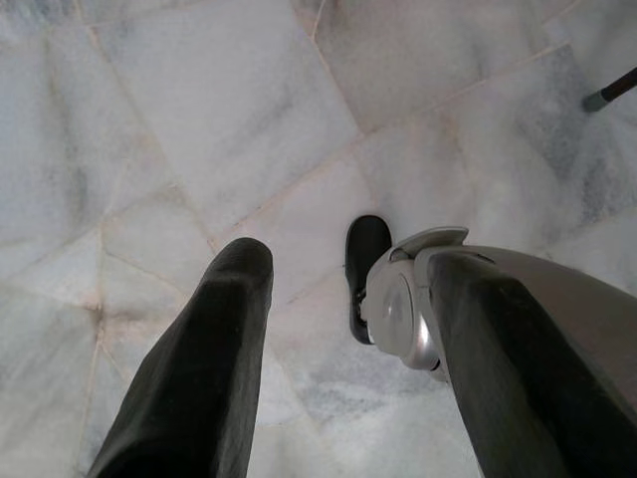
The spot at pixel column 349, row 247 — depth in cm? Format: JSON Answer: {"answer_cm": 60.8}
i need the depth for the spot at pixel column 361, row 346
Measure in cm. Format: JSON Answer: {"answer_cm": 62.8}
Quick one: depth of the spot at pixel column 318, row 367 in cm? Format: JSON Answer: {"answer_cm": 63.3}
Could you estimate how far the spot at pixel column 542, row 163 is from the camera in cm? Format: JSON Answer: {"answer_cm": 61.8}
